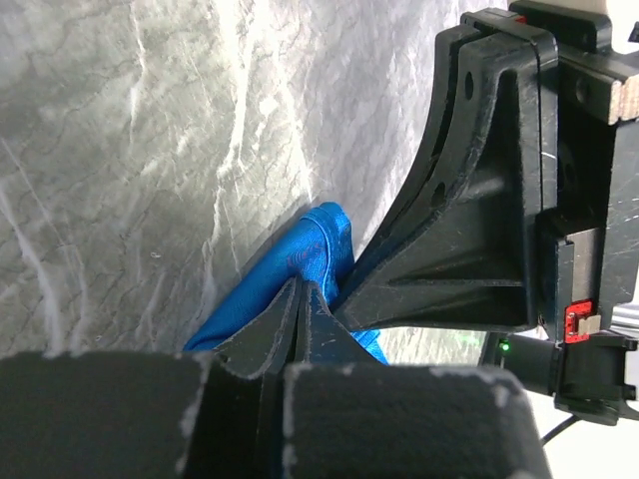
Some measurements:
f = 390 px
farthest of point column 614, row 396 and point column 287, row 266: Point column 614, row 396.
point column 287, row 266 ↔ point column 614, row 396 distance: 15.8 in.
point column 469, row 363 camera depth: 16.0 in.
